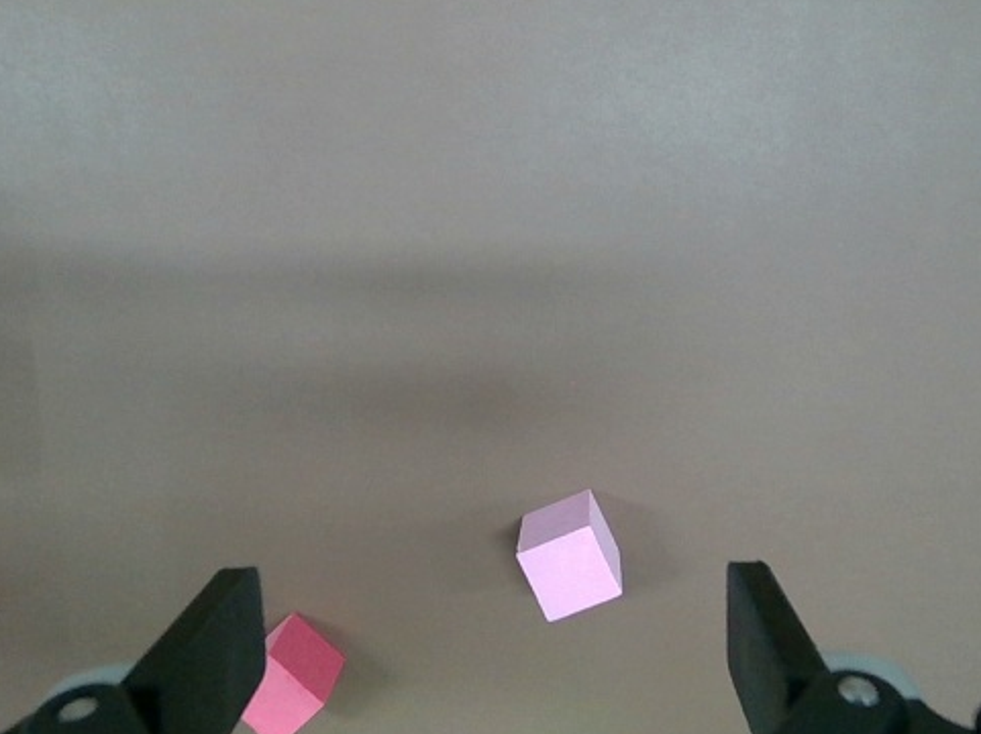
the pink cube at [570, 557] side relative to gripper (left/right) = right
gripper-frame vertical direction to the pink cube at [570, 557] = down
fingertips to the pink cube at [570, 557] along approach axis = 0.390m
